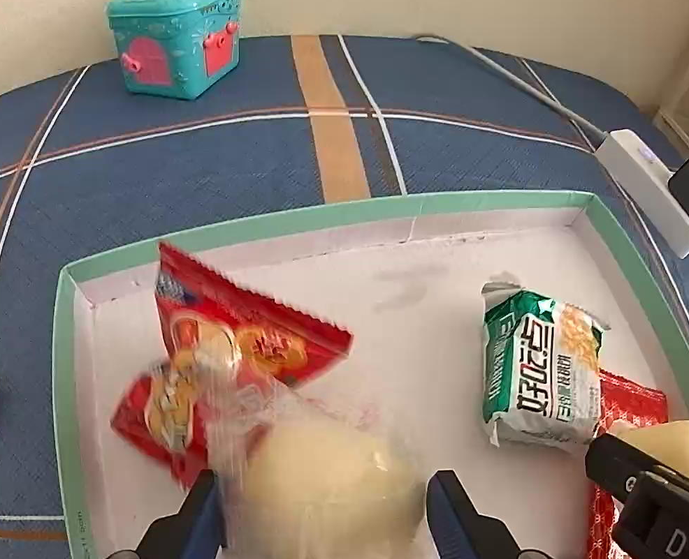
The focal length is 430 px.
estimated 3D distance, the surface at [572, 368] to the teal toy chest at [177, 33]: 29.6 centimetres.
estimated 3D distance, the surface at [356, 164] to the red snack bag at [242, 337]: 15.8 centimetres.
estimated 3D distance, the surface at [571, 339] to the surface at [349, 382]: 9.9 centimetres.
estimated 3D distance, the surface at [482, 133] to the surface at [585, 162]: 9.8 centimetres.
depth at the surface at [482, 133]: 29.3 centimetres.
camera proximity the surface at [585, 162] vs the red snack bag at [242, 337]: The red snack bag at [242, 337].
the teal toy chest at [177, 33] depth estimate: 23.6 centimetres.
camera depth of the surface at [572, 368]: 16.0 centimetres.
